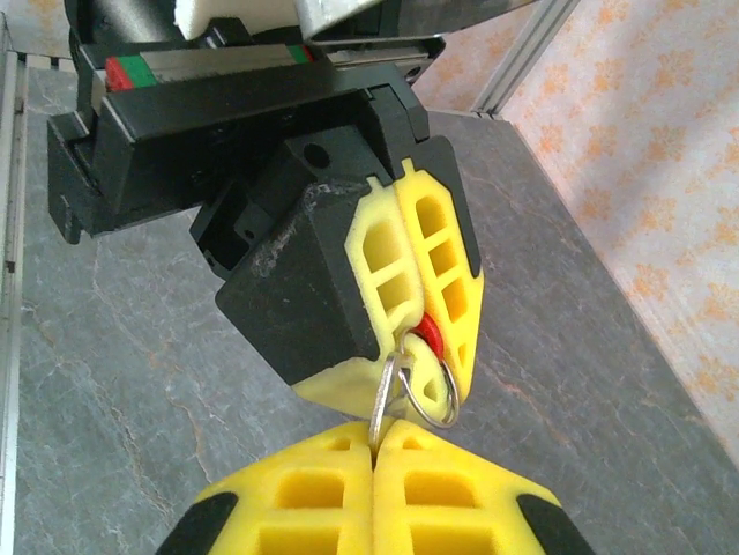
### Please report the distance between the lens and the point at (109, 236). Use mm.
402

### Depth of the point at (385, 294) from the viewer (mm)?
107

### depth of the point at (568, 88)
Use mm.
724

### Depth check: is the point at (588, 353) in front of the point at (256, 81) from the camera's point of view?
No

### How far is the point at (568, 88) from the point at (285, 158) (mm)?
766

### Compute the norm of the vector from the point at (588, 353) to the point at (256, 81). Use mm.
566

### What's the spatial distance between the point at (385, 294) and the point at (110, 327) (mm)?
334

